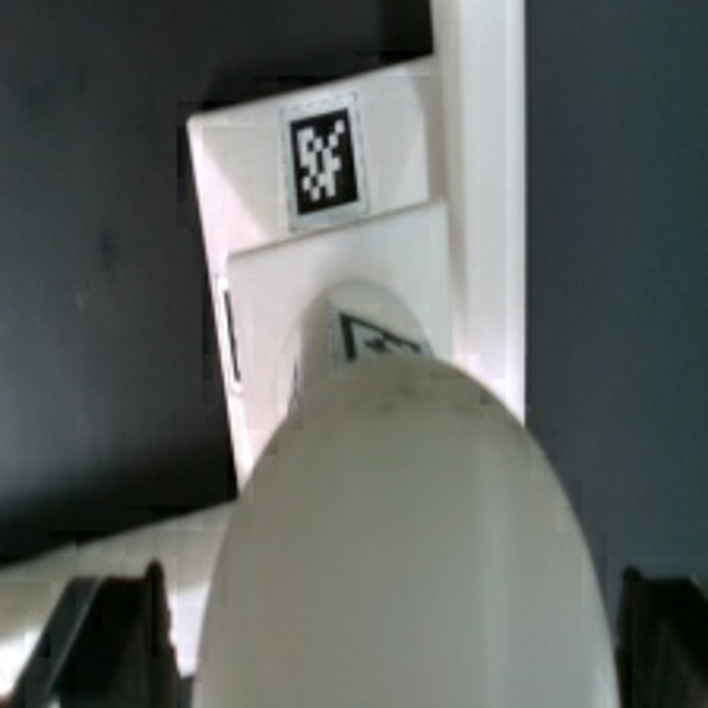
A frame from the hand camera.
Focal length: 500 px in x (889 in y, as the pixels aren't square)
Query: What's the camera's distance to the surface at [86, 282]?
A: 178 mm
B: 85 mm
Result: A: 178 mm
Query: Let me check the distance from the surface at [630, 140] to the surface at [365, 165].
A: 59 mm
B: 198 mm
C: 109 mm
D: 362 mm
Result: C: 109 mm
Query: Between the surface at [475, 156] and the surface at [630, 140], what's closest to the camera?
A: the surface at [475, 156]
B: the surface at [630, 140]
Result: A: the surface at [475, 156]
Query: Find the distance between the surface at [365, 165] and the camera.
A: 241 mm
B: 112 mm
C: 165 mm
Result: C: 165 mm
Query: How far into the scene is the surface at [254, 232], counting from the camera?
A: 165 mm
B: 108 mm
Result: A: 165 mm
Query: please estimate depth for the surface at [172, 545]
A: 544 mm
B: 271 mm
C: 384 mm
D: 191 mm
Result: D: 191 mm
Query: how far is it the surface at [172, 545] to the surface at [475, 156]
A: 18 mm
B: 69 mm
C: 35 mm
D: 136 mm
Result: D: 136 mm
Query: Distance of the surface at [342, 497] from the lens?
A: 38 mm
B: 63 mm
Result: B: 63 mm
